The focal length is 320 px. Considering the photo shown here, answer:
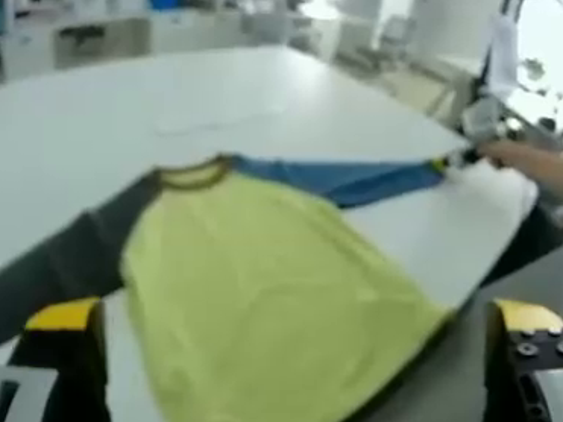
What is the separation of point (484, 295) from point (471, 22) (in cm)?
487.9

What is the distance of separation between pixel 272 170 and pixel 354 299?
10.92 inches

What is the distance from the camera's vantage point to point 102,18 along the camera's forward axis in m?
1.763

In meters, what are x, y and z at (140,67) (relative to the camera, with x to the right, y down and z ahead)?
(-0.466, -0.451, 0.904)

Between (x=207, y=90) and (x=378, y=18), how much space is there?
13.027 feet

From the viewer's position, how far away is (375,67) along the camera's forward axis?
138.51 inches

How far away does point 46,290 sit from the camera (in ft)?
1.003

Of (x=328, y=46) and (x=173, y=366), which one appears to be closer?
(x=173, y=366)

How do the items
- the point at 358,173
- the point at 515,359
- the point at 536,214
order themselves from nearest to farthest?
1. the point at 515,359
2. the point at 358,173
3. the point at 536,214

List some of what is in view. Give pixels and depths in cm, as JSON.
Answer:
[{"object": "blue sleeve", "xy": [349, 179], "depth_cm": 57.1}, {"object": "dark grey sleeve", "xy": [38, 278], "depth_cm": 31.5}]

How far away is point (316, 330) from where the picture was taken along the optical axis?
337 mm

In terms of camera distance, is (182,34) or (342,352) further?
(182,34)

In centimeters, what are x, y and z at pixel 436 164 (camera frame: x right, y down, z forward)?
(33.1, -9.2, 63.1)

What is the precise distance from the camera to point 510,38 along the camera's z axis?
77.4cm

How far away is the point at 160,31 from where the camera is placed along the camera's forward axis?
2032 mm

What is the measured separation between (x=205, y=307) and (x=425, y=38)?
5.249 meters

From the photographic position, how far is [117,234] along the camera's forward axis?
0.395 meters

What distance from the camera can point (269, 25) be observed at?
2265 mm
